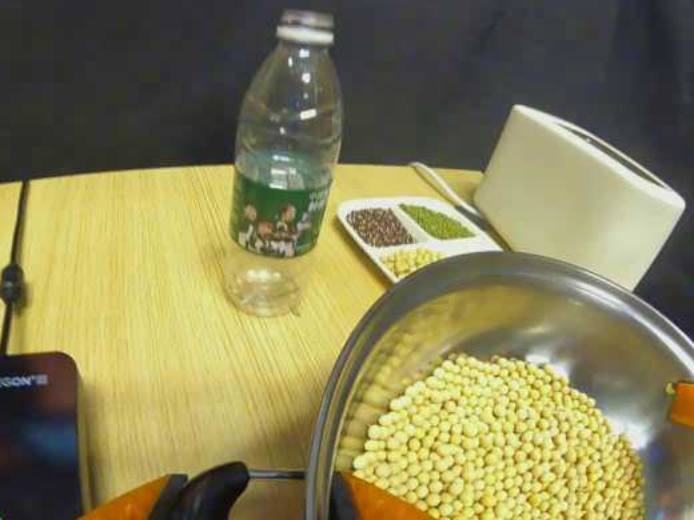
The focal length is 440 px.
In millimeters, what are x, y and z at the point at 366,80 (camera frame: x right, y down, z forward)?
(39, -276, 537)

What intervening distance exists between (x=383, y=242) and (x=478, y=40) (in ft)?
1.362

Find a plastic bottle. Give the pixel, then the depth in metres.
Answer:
[284,166], 0.240 metres

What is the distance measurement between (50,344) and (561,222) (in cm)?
50.9

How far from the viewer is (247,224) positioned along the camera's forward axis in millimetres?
267

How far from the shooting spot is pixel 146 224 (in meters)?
0.382

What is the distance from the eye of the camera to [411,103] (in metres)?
0.596

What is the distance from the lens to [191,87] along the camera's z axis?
439 mm

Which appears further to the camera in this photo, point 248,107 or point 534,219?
point 534,219

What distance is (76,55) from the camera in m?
0.333

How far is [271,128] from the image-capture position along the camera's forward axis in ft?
0.757

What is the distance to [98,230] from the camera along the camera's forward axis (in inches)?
14.13

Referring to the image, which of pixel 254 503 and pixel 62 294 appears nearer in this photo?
pixel 254 503

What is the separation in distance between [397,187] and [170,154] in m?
0.304

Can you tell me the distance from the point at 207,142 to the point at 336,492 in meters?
0.498

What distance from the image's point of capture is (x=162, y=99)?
431 millimetres

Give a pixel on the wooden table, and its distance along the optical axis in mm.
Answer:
(139, 272), 325 mm

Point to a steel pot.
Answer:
(553, 312)

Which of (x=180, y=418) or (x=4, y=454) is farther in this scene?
(x=180, y=418)

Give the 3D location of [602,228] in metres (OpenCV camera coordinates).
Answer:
(0.270, -0.041, 0.387)
